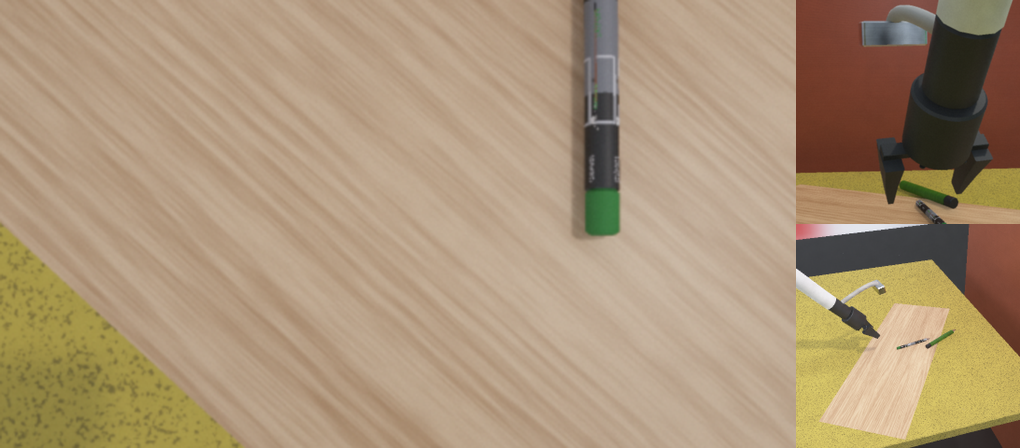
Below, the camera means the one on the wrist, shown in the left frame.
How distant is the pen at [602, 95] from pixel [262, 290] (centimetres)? 10.7 centimetres
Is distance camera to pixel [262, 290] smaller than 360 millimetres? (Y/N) Y
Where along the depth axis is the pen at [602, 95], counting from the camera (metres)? 0.192 metres
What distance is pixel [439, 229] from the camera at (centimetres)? 19.5 centimetres
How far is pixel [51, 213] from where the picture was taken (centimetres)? 19.2 centimetres
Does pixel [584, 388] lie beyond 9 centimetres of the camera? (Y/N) Y
